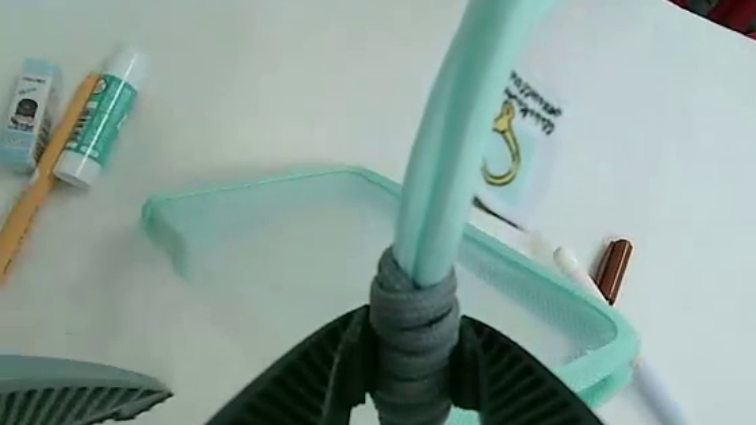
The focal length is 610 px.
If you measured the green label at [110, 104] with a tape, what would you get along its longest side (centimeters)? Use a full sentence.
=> Tip to tip, the green label at [110, 104] measures about 4.3 cm.
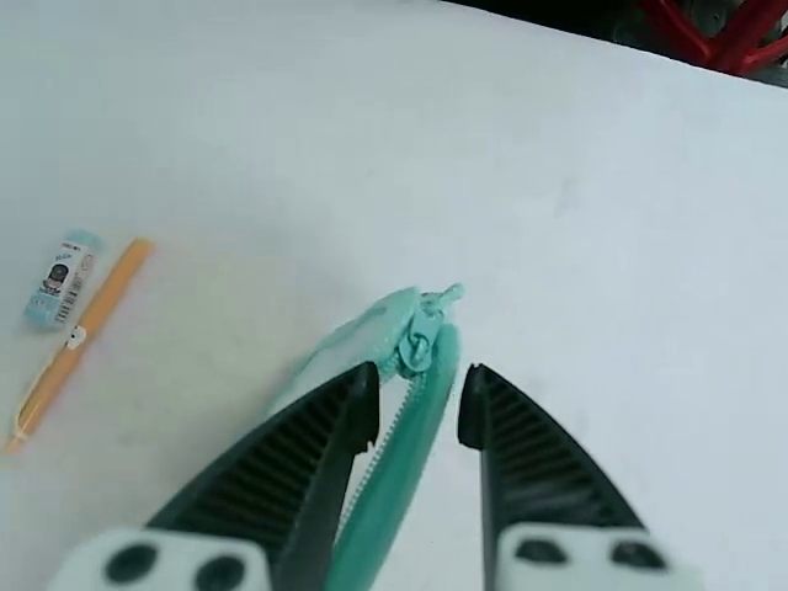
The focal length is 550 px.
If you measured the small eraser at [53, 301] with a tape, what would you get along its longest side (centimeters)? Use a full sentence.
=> Tip to tip, the small eraser at [53, 301] measures about 5.7 cm.
